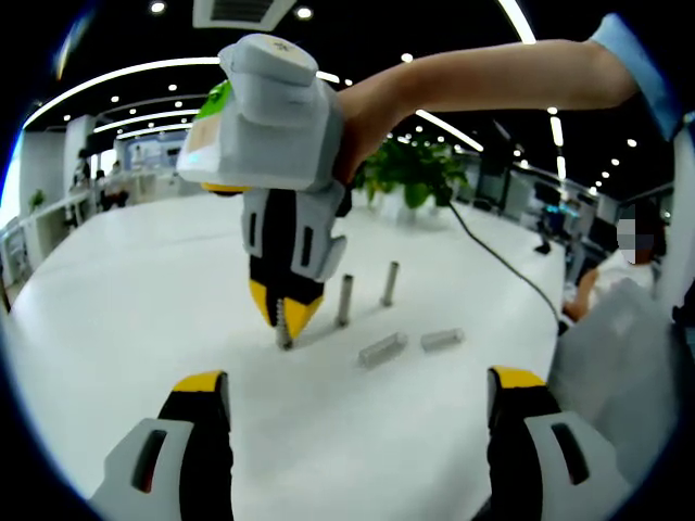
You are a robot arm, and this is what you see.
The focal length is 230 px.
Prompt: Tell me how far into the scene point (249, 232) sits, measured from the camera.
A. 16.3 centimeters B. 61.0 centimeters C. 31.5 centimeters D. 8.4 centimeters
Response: A.

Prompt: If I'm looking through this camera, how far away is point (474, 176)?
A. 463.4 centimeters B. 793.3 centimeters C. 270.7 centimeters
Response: A.

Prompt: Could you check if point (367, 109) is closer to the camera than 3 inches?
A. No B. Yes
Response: A.

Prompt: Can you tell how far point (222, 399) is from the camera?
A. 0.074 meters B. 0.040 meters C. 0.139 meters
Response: A.

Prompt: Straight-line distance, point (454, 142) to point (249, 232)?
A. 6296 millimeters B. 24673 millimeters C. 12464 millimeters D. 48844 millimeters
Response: A.

